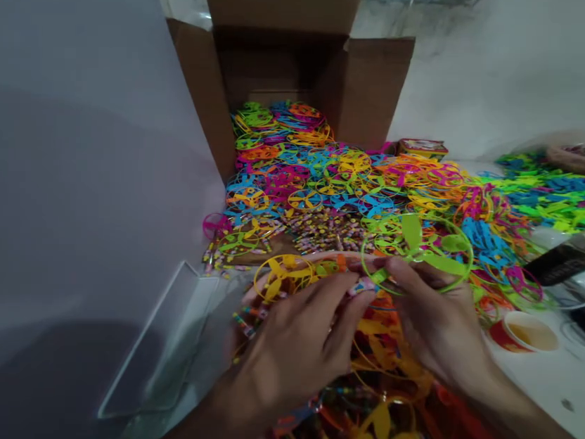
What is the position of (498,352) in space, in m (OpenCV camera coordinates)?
(0.350, 0.298, 0.371)

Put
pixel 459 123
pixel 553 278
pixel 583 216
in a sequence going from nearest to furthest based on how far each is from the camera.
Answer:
pixel 553 278, pixel 583 216, pixel 459 123

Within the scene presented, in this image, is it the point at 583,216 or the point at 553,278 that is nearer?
the point at 553,278

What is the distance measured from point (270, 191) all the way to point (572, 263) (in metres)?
0.720

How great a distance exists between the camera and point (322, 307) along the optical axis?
164 millimetres

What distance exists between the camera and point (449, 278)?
0.188m

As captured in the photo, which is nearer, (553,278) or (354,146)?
(553,278)

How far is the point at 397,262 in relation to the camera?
0.575ft

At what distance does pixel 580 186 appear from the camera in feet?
2.377

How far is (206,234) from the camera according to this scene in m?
0.531

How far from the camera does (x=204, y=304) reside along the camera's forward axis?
44.7cm

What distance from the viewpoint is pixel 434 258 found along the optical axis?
18.5 centimetres

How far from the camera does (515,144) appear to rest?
100.0cm

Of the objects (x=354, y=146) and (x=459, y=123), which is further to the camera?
(x=459, y=123)

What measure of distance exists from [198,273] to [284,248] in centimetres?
19.8

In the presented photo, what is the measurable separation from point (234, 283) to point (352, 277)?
368mm

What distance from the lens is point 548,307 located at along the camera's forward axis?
1.422ft

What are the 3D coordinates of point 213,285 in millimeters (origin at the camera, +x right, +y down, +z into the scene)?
(-161, 179, 483)

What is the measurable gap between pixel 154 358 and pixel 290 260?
0.281 metres

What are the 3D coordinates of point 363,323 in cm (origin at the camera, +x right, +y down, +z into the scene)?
(8.3, 16.0, 26.2)

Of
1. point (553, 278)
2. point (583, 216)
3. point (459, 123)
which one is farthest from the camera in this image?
point (459, 123)

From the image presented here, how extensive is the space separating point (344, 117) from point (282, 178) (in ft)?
1.082

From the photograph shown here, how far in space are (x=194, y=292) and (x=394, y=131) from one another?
4.025 feet
